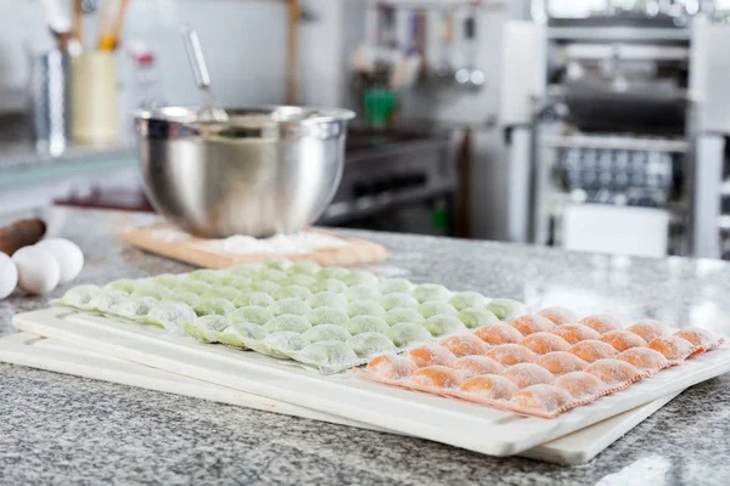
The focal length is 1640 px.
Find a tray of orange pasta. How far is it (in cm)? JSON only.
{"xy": [542, 361], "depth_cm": 125.2}
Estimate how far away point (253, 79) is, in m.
4.263
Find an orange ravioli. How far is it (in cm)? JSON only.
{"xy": [542, 399], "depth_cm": 116.7}
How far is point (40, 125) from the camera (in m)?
3.079
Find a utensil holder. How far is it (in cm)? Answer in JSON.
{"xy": [50, 101], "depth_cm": 308.1}
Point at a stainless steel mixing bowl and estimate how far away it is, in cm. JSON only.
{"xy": [242, 168], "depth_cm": 180.5}
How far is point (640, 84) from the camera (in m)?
3.841
